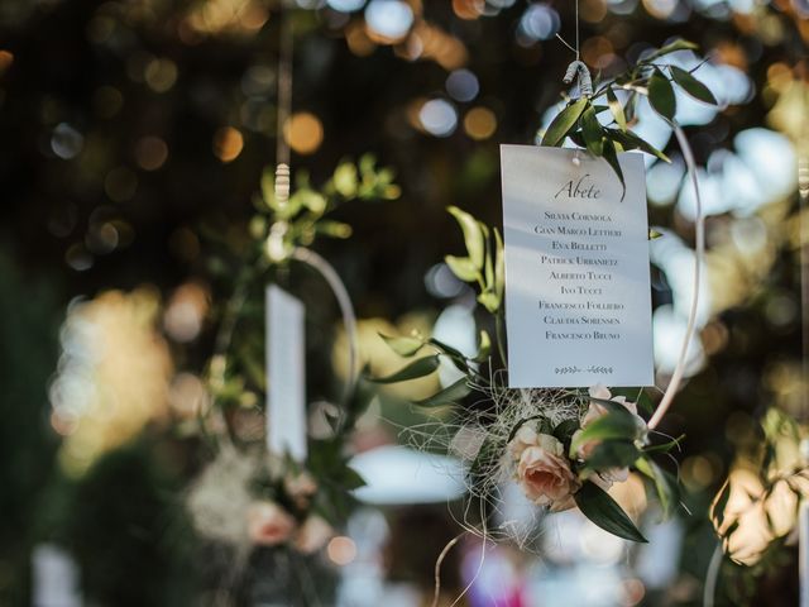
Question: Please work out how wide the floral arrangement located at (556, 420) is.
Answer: 20.9 centimetres

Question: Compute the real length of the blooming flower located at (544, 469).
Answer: 6.1 centimetres

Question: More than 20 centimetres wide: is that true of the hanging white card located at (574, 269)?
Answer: no

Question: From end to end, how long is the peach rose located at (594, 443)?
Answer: 6.6 centimetres

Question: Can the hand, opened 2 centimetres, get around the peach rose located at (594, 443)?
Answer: no

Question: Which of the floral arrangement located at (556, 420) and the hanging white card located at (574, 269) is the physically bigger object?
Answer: the floral arrangement

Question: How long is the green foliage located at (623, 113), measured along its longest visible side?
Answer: 12.2 centimetres

